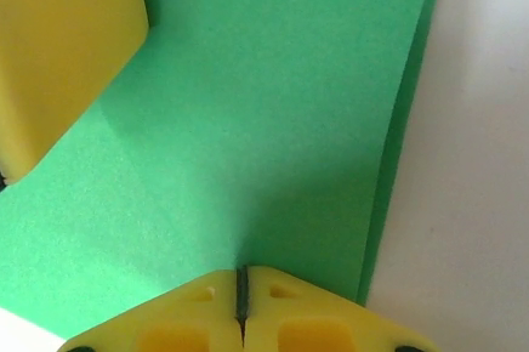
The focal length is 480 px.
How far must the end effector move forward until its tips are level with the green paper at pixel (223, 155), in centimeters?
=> 1.0
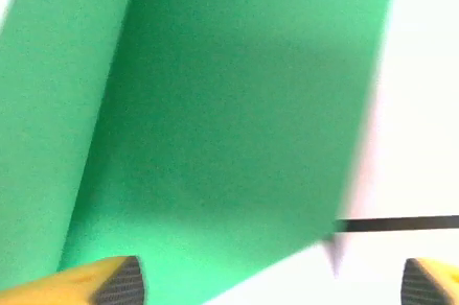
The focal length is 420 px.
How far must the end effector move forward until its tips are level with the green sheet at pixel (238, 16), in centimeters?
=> 7.1
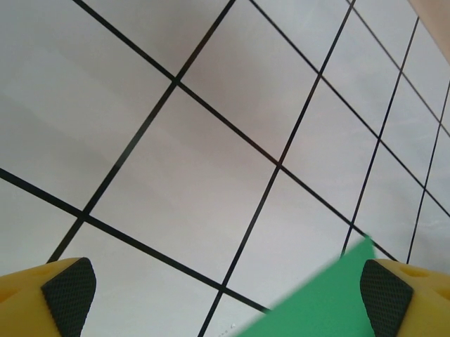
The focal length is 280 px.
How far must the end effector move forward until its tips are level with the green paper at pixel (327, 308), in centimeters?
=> 8.4
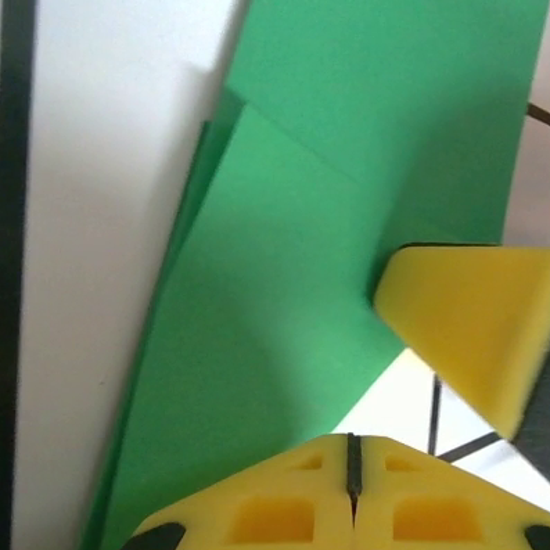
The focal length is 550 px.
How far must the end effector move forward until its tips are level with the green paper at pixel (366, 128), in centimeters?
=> 4.2
